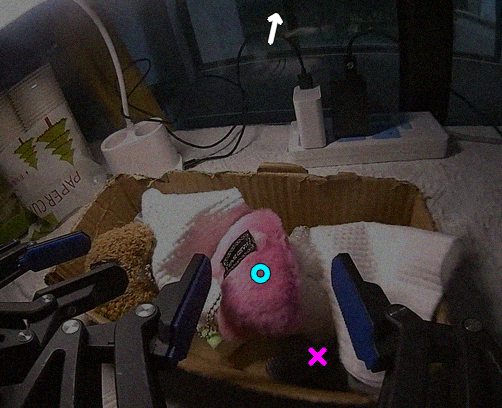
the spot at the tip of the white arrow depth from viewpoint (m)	0.34
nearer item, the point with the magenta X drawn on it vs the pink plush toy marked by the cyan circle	pink plush toy marked by the cyan circle
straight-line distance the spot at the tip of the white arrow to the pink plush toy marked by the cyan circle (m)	0.40
